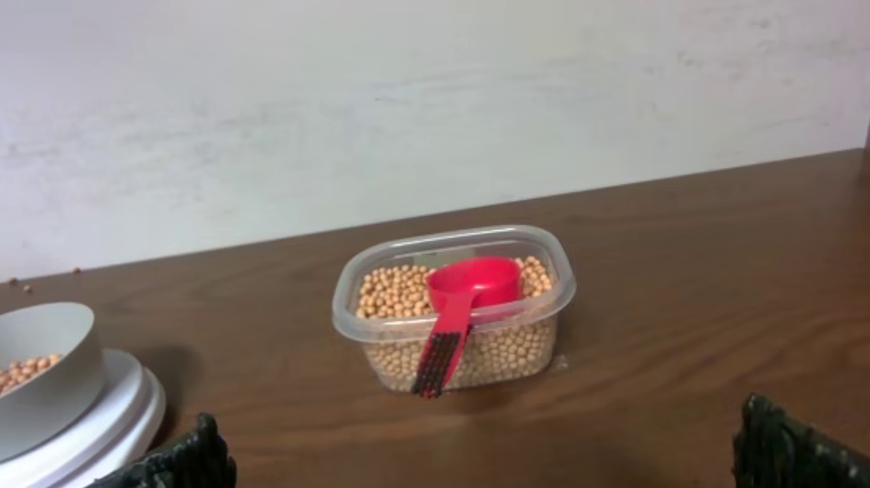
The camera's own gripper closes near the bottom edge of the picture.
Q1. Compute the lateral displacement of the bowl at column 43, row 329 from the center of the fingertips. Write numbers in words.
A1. left by twelve inches

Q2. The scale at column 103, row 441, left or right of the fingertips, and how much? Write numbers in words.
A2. left by nine inches

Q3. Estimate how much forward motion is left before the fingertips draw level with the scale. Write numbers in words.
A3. seven inches

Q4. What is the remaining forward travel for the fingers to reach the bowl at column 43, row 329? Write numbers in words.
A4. nine inches

